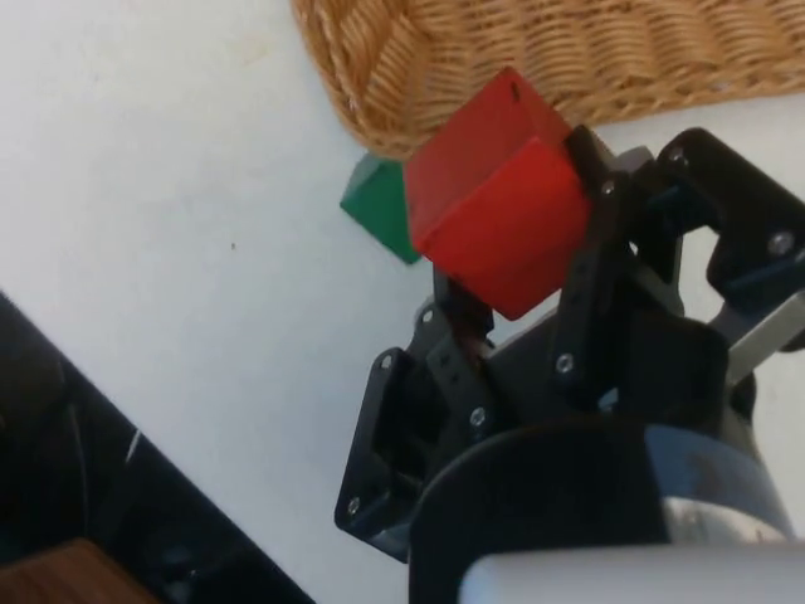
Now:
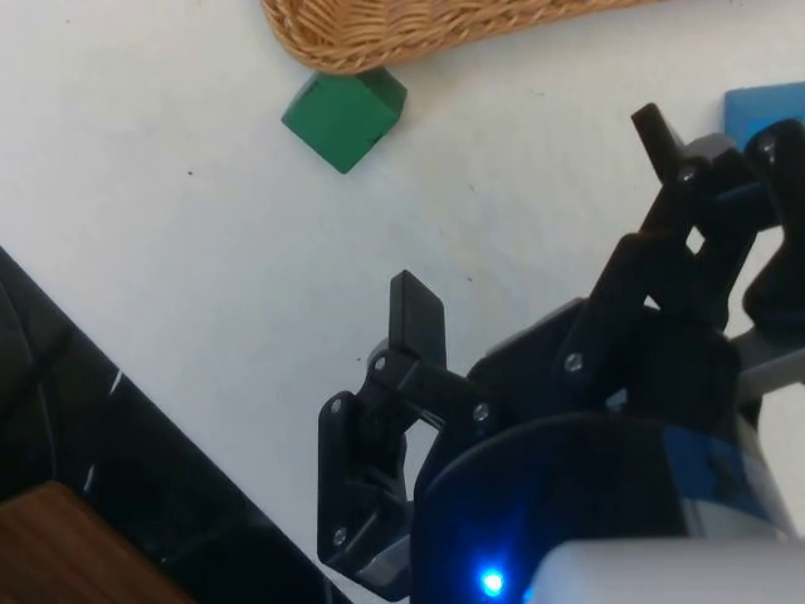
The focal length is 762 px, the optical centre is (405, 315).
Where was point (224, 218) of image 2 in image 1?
[270, 295]
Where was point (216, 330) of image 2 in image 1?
[258, 409]
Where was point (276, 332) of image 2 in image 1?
[323, 414]
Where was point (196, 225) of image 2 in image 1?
[239, 302]
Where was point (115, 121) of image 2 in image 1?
[150, 192]
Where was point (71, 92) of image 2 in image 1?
[101, 160]
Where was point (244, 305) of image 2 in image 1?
[289, 385]
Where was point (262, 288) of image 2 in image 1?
[309, 369]
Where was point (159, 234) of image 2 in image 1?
[197, 310]
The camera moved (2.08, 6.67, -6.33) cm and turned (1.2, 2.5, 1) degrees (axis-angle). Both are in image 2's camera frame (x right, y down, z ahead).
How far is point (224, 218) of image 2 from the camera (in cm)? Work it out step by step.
In image 1: (270, 295)
Lens distortion: small
Without the rotation = (270, 295) rotated by (-1.2, -2.5, -1) degrees = (235, 314)
Parallax in y = 314 - 218 = 96 px
Pixels from centre = 314 - 315 = -1 px
Depth = (focal length · move down - pixels from centre · move ahead) / parallax = (762 · 6.67 - (-1) · (-6.33)) / 96 = (5082.54 - 6.33) / 96 = 5076.21 / 96 = 52.9 cm
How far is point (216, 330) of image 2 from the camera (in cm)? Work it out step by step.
In image 1: (258, 409)
Lens distortion: small
Without the rotation = (258, 409) rotated by (-1.2, -2.5, -1) degrees = (225, 429)
Parallax in y = 429 - 330 = 99 px
Pixels from centre = 429 - 315 = 114 px
Depth = (focal length · move down - pixels from centre · move ahead) / parallax = (762 · 6.67 - 114 · (-6.33)) / 99 = (5082.54 - (-721.62)) / 99 = 5804.16 / 99 = 58.6 cm
